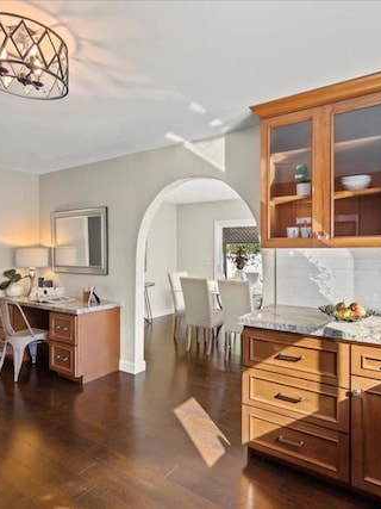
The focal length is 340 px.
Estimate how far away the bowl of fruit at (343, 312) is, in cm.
201.4
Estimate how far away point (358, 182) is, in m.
2.09
